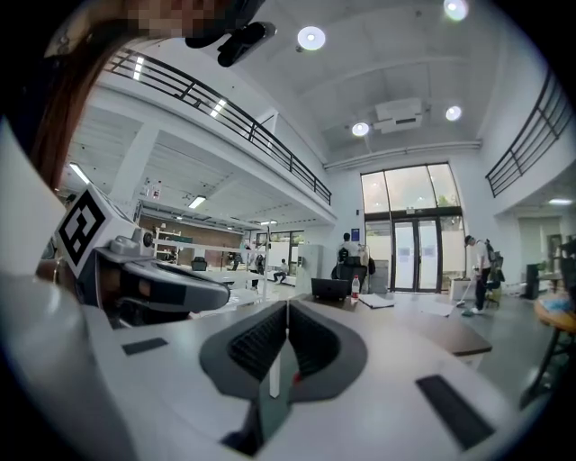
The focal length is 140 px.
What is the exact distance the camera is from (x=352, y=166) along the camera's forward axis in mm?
4469

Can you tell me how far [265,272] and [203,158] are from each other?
202.1cm

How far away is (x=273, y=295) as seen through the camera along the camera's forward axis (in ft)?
13.447

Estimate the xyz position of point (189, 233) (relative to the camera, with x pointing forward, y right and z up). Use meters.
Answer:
(5.014, -4.260, -0.043)

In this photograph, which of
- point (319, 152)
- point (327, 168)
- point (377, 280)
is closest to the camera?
point (377, 280)

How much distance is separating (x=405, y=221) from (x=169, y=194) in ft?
22.478

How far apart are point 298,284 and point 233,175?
3911mm

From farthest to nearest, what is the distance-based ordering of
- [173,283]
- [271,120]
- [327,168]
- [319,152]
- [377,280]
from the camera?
[327,168], [319,152], [377,280], [271,120], [173,283]

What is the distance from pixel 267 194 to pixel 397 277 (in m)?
4.634

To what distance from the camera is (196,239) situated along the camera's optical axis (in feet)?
17.118

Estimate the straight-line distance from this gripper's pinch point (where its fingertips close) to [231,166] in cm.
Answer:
218.5

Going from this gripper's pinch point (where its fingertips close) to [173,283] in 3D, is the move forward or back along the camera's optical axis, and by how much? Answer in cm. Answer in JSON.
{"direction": "back", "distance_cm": 1.9}

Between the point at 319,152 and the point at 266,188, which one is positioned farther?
the point at 319,152

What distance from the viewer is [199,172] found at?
2.271 metres

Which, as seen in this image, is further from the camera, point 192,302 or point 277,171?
point 277,171

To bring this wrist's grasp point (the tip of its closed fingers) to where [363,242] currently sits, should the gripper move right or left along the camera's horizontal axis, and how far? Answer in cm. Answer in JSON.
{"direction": "right", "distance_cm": 240.7}

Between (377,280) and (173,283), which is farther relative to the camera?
(377,280)

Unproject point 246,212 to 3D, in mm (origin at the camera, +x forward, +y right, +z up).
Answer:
(4612, -1525, 724)

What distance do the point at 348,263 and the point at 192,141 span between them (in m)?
2.877

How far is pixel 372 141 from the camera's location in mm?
3902

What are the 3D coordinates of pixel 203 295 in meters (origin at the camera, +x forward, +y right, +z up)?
(0.104, -0.077, -0.057)

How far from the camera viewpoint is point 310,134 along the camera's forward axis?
154.90 inches

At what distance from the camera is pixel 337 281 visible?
3.269ft

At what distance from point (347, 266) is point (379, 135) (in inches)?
184.91

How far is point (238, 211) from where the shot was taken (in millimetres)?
4506

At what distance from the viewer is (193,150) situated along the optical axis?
1439 mm

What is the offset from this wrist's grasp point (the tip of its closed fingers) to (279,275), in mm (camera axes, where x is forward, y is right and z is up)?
(5486, -420, -1790)
